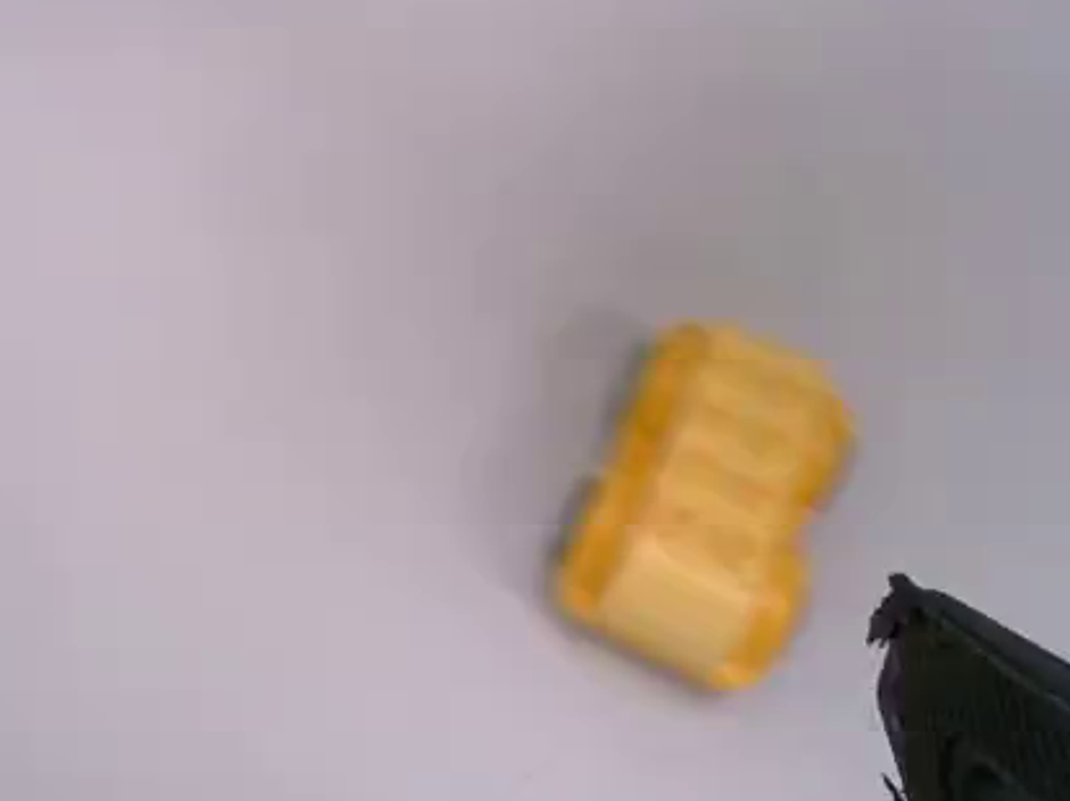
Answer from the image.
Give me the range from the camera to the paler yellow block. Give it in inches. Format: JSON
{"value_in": 10.1}
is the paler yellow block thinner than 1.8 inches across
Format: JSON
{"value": false}
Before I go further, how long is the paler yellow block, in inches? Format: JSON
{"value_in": 3.7}
